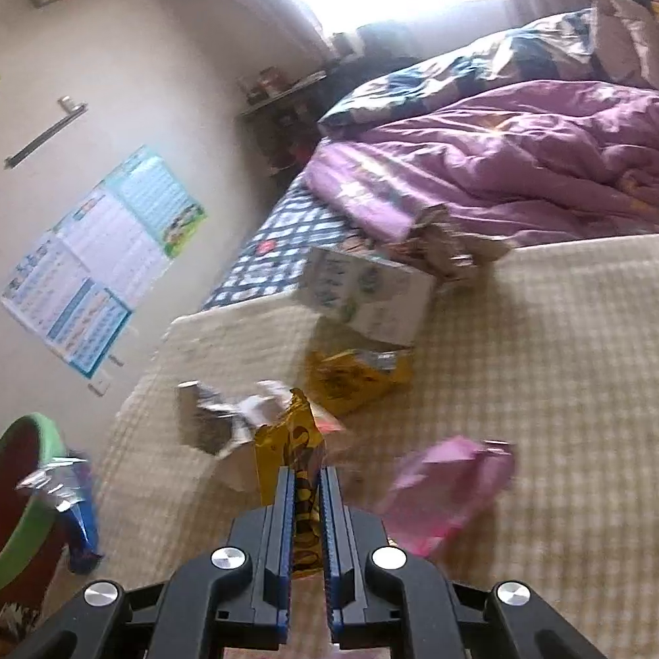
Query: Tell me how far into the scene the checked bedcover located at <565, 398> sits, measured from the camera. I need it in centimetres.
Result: around 20.1 centimetres
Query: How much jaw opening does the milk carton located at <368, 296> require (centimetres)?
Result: around 5.3 centimetres
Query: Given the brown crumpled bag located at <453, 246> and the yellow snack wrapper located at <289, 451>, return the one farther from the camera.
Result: the brown crumpled bag
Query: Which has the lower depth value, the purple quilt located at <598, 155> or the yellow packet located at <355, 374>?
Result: the yellow packet
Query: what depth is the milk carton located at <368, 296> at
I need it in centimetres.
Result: around 26.5 centimetres
